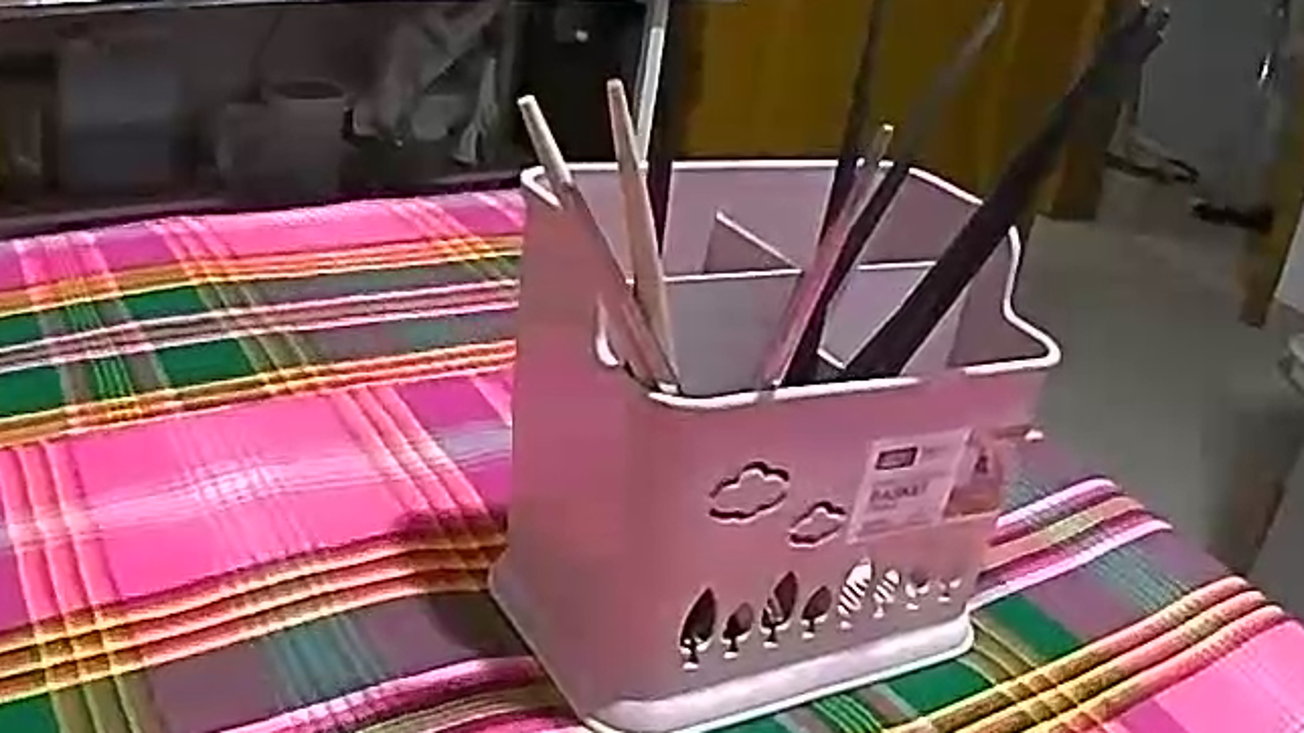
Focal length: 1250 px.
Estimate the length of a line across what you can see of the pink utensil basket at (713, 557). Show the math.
Real span ~ 15.3 cm
Edges: (515, 433), (1009, 476)
Span in the image = sqrt((1009 - 515)**2 + (476 - 433)**2) = 496 px
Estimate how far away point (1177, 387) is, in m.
2.537
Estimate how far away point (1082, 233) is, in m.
3.325
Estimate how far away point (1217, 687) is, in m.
0.415
